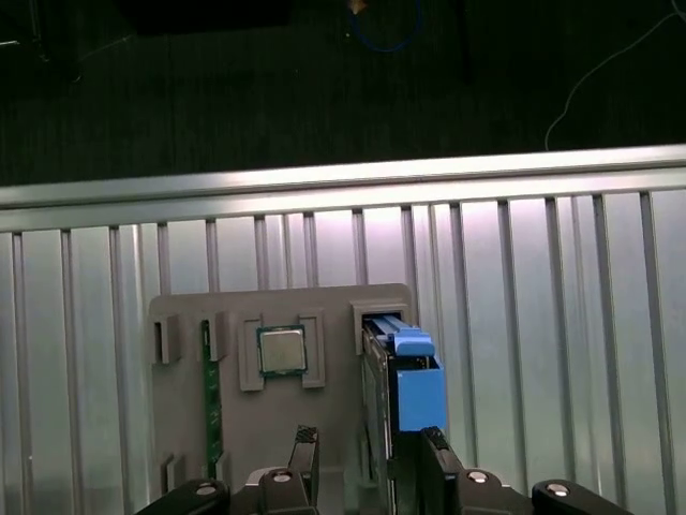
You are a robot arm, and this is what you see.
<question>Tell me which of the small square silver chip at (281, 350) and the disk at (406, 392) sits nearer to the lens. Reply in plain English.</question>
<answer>Closer: the disk</answer>
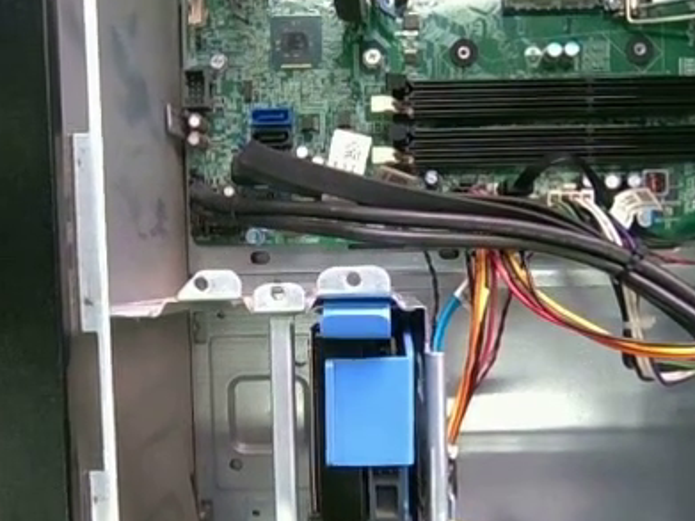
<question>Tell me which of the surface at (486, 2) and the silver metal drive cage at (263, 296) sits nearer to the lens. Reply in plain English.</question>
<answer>Closer: the silver metal drive cage at (263, 296)</answer>
